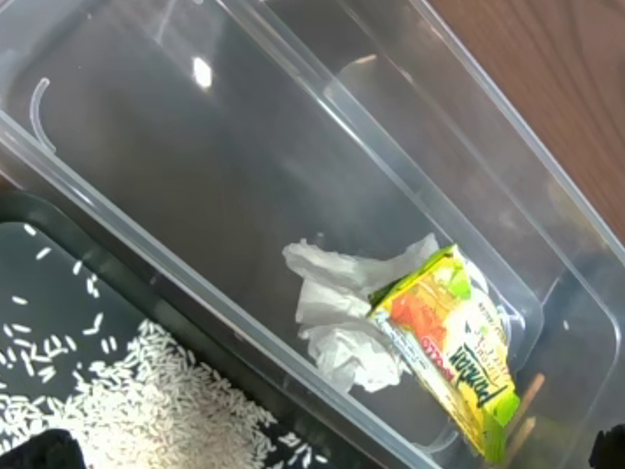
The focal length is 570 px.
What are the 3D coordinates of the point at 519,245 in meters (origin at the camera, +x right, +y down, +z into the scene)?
(0.121, 0.007, 0.328)

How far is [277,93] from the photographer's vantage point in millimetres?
291

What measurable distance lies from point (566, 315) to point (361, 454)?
145mm

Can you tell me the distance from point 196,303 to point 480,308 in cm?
14.2

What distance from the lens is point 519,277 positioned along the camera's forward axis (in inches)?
13.53

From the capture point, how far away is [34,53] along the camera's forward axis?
0.245m

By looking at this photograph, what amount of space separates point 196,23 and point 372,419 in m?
0.206

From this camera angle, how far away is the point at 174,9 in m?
0.272

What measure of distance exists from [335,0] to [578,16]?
22.7 centimetres

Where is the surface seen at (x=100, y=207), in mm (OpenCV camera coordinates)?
(-91, -11, 249)

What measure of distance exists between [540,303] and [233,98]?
0.725 feet

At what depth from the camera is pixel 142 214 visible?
26.2cm

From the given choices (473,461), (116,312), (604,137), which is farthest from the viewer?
(604,137)

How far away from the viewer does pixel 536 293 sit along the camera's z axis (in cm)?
34.7

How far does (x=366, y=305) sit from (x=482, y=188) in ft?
0.333

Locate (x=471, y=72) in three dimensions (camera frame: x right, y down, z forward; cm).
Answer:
(6.2, -6.2, 21.9)

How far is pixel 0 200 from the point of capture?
23.7cm

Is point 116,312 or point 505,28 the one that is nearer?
point 116,312

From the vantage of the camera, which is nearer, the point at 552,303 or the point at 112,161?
the point at 112,161

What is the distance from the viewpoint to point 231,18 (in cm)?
28.2

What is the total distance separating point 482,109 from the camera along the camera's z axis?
230 mm

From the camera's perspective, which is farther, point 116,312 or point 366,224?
point 366,224

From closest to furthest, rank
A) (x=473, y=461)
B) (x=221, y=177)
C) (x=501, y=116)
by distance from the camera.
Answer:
(x=501, y=116)
(x=221, y=177)
(x=473, y=461)
